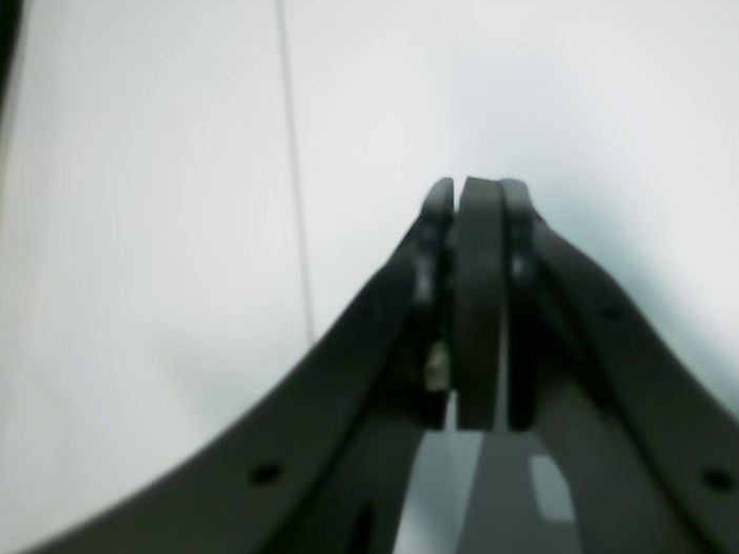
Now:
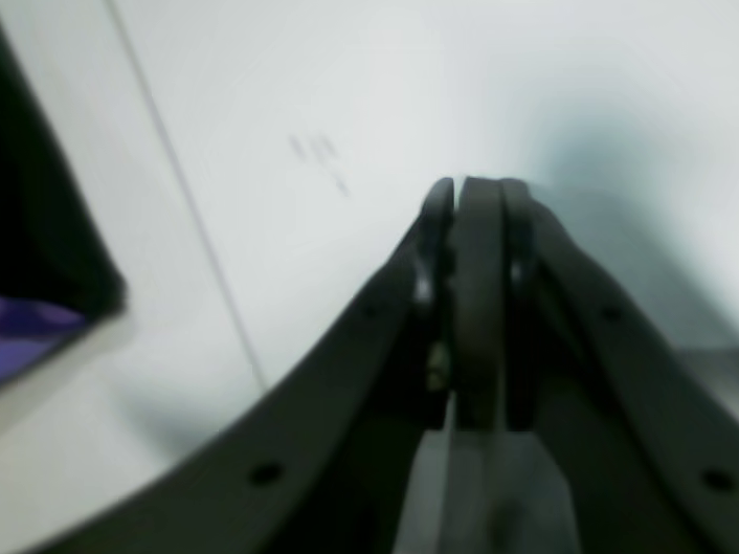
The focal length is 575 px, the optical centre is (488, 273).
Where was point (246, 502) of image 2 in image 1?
on the gripper
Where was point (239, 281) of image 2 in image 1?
hidden
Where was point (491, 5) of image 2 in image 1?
hidden
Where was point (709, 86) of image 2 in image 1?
hidden
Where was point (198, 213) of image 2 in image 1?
hidden
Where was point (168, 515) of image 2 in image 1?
on the gripper
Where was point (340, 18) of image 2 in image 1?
hidden
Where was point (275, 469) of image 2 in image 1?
on the gripper
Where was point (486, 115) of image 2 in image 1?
hidden
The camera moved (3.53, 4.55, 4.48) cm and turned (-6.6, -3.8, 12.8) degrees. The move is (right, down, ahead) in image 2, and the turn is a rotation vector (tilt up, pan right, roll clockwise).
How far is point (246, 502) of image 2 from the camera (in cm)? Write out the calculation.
In image 1: it moves with the camera, so can't triangulate
Depth by eye ~ 5.3 cm
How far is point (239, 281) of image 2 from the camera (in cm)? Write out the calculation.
In image 1: hidden, so can't triangulate
Depth by eye ~ 13.3 cm
